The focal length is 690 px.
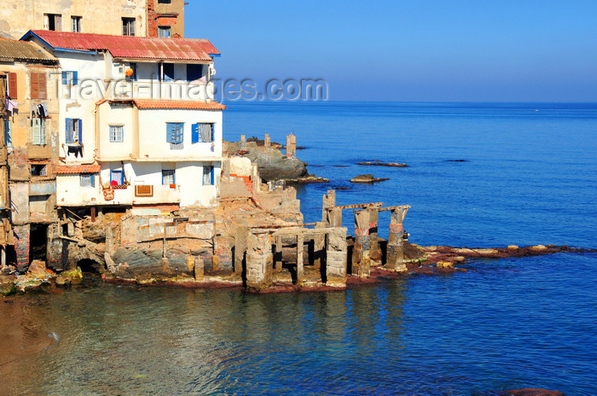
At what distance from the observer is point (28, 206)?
47688 mm

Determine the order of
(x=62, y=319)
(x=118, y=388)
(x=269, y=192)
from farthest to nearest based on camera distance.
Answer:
(x=269, y=192) > (x=62, y=319) > (x=118, y=388)

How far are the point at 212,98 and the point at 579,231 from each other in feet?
131

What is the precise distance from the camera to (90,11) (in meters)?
54.8

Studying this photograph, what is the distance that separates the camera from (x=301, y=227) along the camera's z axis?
46.6 meters

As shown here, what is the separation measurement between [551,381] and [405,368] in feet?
24.2

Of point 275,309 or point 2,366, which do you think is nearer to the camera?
point 2,366

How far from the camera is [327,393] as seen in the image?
110 feet

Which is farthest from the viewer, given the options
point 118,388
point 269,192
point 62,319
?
point 269,192

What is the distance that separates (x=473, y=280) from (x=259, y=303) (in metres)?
17.2

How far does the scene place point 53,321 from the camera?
40844 millimetres

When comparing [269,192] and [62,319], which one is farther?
[269,192]

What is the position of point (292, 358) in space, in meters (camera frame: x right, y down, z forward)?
(-0.30, 8.66, 37.34)

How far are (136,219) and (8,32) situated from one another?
59.9ft

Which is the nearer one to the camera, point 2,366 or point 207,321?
point 2,366

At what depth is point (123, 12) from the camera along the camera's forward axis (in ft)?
184

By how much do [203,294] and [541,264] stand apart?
28.3m

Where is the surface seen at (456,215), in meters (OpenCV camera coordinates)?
(17.62, 1.95, 77.19)

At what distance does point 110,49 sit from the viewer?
50375mm

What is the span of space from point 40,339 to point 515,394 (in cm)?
2533

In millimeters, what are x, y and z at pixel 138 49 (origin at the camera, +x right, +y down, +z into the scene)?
(-11820, -11001, 51219)

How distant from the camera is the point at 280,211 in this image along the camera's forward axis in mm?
55531

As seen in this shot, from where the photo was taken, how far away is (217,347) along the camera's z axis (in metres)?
38.5
